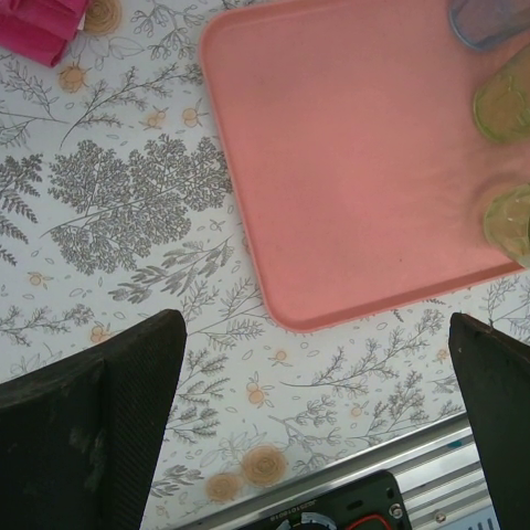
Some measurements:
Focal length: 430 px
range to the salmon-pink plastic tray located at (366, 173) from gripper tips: 9.9 in
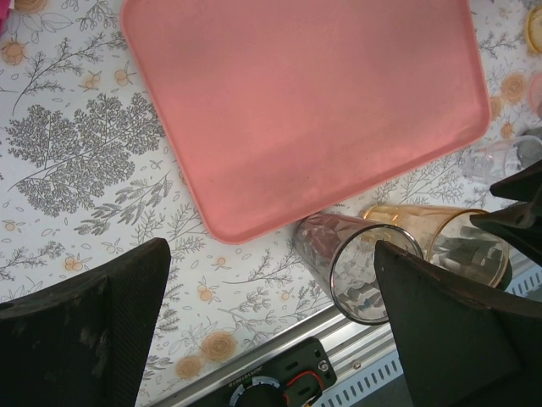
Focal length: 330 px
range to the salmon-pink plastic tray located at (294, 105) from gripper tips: 9.9 in
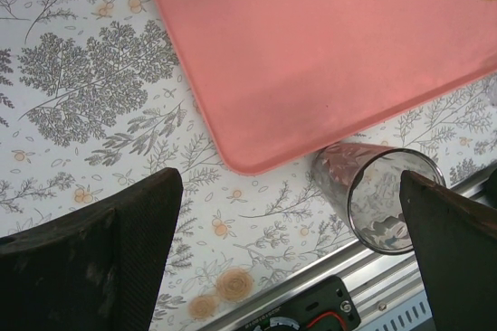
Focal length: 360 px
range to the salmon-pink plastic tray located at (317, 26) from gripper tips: 10.5 in
